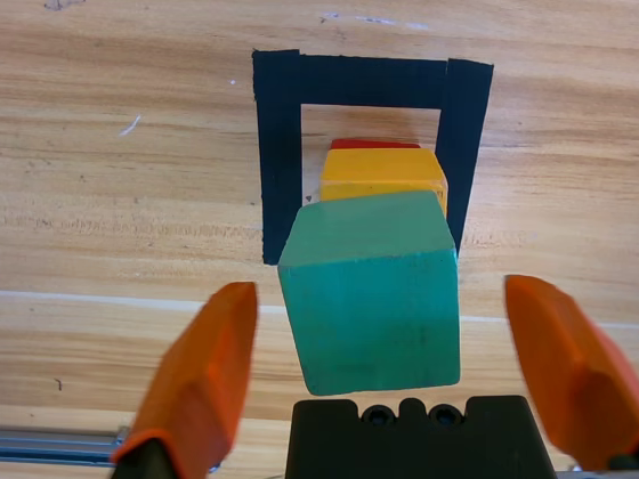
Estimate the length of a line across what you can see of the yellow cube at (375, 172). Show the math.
Physical span ≈ 4.0 cm
Endpoints: (324, 167), (445, 180)
Span in the image = sqrt((445 - 324)^2 + (180 - 167)^2) = 122 px
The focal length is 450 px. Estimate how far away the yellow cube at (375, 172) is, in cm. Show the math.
Distance from the camera = focal length * physical span / span in the image = 450 * 4.0 / 122 = 14.8 cm
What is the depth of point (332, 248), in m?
0.103
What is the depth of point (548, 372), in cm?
11.2
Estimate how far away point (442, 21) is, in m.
0.182
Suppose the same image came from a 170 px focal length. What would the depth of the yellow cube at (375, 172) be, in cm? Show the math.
Distance from the camera = focal length * physical span / span in the image = 170 * 4.0 / 122 = 5.6 cm
